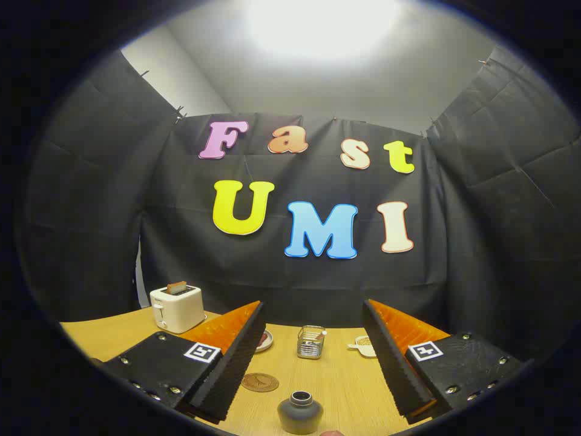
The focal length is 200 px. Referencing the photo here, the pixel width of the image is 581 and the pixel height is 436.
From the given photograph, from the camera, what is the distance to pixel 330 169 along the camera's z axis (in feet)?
3.187

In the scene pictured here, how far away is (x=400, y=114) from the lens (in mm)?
1799

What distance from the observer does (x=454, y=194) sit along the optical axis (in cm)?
69.0

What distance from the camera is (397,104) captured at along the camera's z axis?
5.596 ft

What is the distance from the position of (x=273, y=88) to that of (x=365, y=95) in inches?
46.24

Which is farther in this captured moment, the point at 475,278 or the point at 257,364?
the point at 475,278

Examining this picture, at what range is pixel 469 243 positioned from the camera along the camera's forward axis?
54.9cm

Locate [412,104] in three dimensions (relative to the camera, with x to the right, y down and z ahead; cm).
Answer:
(134.3, -155.8, 161.0)

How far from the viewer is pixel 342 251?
2.734 ft

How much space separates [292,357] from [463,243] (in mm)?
815

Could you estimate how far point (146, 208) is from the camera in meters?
1.078

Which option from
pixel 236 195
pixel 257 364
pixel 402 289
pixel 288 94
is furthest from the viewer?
pixel 288 94

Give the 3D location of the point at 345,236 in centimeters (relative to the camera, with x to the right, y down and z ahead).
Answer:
(24.4, 9.4, 85.1)

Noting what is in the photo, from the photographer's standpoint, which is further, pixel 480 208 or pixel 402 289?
pixel 402 289

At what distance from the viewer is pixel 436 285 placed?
0.672m

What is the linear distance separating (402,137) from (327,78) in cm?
156.7

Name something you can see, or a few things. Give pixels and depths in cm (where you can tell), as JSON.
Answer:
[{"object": "white toaster", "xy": [177, 307], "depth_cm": 53.9}, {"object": "small dish", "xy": [266, 341], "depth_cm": 51.2}, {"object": "flat brown round coaster", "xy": [259, 381]}, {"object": "small wire basket", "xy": [310, 341]}, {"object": "wooden table", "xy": [342, 381]}]

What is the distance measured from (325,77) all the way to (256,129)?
1.542m
